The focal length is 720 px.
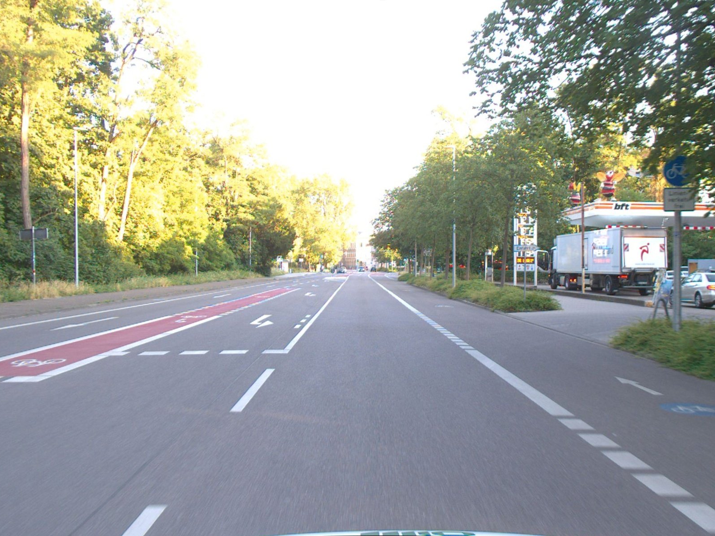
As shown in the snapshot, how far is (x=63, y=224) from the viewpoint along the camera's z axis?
4206 cm

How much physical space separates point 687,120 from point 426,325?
9043 millimetres

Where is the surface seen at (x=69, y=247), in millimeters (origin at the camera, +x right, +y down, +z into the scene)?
(-16540, -1113, 41921)

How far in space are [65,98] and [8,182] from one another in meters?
10.7

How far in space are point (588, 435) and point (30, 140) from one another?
37.6 meters

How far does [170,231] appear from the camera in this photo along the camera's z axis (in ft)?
194

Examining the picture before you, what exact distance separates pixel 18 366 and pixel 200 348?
10.5 ft

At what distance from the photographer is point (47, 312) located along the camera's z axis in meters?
26.6

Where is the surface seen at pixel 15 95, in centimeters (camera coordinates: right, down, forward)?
(-1809, -869, 3869)

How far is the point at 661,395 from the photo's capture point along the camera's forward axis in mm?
8878

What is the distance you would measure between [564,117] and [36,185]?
34.7m

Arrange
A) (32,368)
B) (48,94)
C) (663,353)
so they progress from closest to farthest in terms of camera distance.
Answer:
(32,368), (663,353), (48,94)

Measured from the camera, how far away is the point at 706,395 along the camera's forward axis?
8.95 metres

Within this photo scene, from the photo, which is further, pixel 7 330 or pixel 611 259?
pixel 611 259

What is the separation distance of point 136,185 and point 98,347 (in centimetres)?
4645

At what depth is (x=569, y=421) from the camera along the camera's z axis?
7222mm

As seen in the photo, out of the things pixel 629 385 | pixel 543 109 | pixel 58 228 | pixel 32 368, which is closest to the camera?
pixel 629 385

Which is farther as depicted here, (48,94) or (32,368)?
(48,94)

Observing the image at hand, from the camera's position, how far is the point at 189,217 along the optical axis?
6193 cm

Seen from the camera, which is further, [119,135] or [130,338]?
[119,135]

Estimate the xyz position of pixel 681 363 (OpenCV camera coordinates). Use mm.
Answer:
(5135, 1440, 11305)

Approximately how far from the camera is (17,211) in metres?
39.1

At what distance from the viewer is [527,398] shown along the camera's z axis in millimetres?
8594
